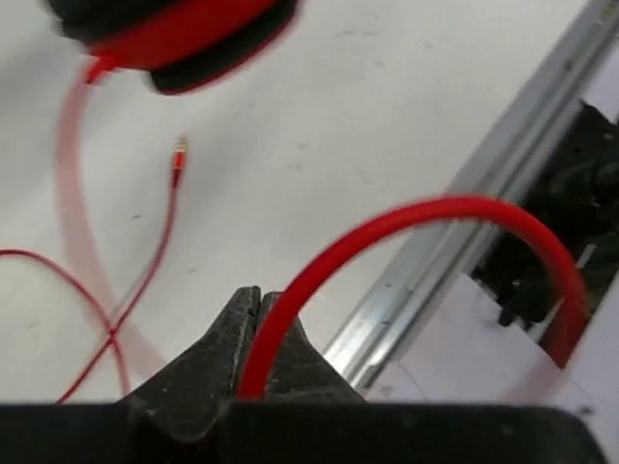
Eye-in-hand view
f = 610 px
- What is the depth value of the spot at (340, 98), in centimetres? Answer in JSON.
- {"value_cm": 47.2}
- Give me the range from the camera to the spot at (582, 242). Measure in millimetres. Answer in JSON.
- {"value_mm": 487}
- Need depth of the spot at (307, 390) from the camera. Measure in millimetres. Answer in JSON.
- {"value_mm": 85}
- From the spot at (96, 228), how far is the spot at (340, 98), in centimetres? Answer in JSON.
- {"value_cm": 20.7}
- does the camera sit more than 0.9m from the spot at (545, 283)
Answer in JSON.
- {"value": false}
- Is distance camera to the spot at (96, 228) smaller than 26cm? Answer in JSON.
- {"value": false}
